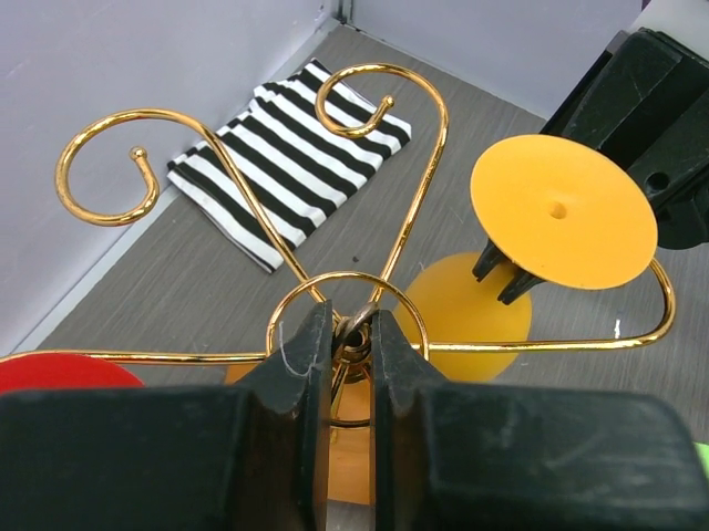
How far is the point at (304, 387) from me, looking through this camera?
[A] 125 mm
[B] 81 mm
[B] 81 mm
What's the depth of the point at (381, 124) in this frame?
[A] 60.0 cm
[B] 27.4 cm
[A] 60.0 cm
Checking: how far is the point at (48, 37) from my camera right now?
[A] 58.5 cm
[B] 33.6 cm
[B] 33.6 cm
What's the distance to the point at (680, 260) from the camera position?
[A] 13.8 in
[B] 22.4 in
[B] 22.4 in
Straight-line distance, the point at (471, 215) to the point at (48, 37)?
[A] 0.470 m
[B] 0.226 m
[A] 0.470 m
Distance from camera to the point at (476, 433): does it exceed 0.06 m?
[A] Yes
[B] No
[B] No
